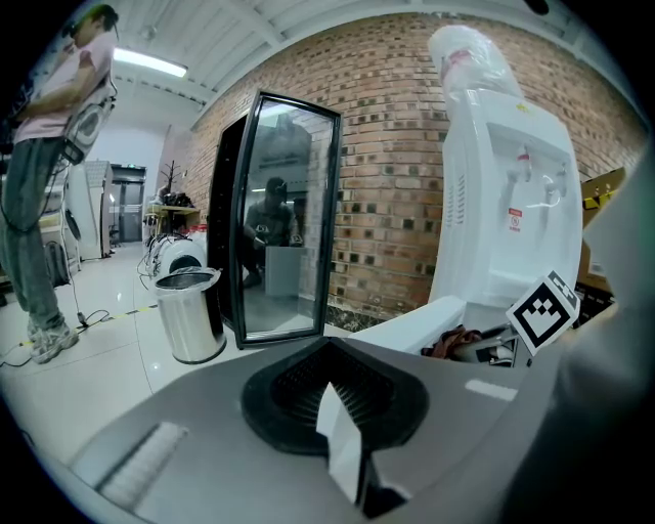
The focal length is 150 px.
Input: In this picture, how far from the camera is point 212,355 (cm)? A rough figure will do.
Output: 46 centimetres
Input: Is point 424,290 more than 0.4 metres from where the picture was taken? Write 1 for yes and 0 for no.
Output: 1
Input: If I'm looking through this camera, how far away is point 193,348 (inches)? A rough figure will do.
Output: 16 inches
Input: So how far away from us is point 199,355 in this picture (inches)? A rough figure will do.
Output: 17 inches
